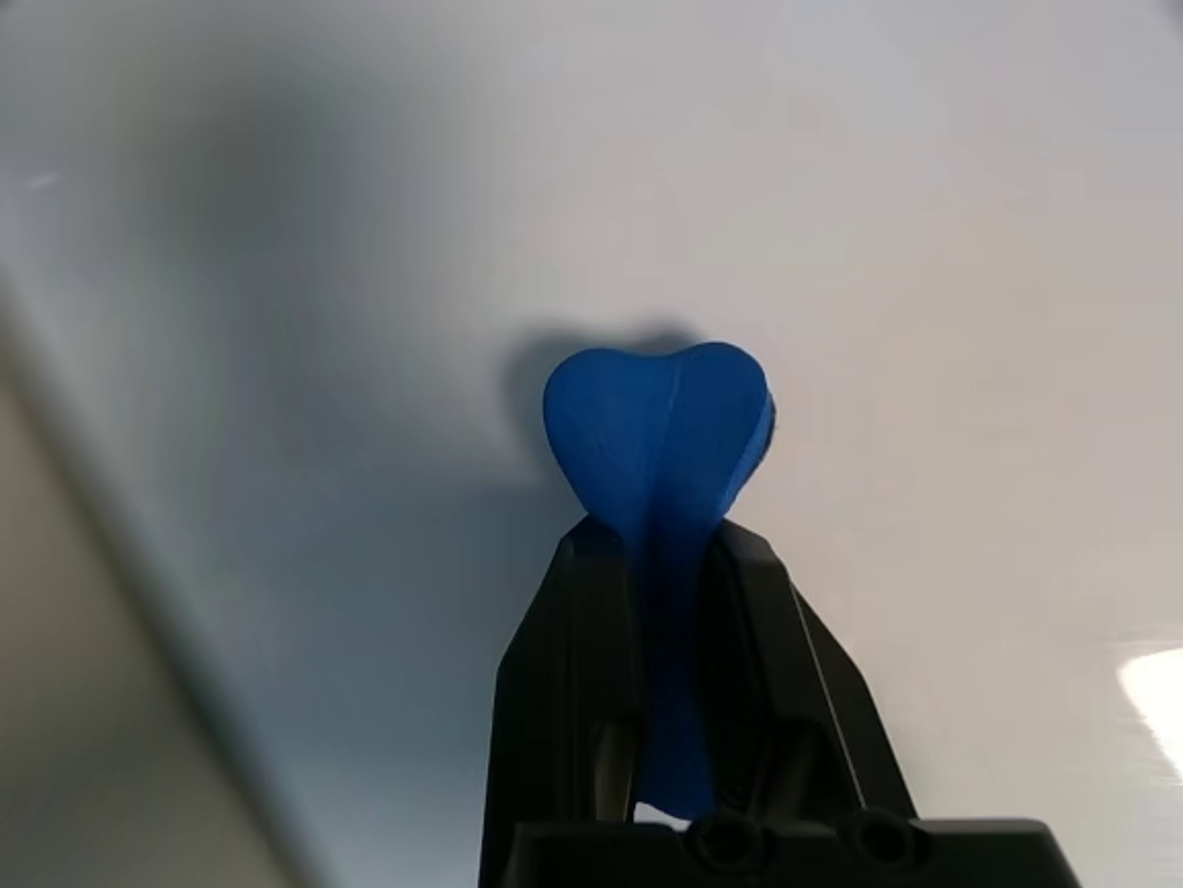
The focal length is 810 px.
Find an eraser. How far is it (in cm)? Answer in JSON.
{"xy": [663, 435], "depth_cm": 12.8}
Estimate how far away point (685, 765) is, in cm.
12.3
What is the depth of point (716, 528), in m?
0.126
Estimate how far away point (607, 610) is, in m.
0.097
